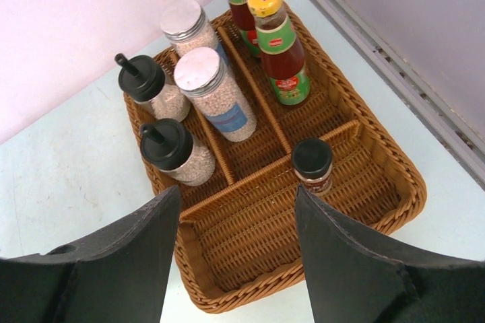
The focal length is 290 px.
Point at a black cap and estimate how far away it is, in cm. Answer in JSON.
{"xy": [166, 145], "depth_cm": 34.8}
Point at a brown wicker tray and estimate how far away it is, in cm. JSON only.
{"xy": [238, 252], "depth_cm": 39.0}
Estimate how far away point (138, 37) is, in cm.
57.6
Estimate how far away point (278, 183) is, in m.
0.405
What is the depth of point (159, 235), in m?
0.109
